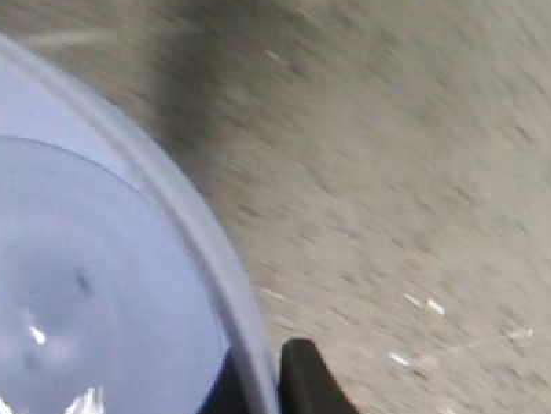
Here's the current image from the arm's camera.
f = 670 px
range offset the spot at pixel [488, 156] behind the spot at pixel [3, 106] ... 0.08 metres.
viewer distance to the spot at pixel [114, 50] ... 0.24 metres.
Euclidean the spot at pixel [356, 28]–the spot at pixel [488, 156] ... 0.06 metres.
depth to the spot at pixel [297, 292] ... 0.22 metres.
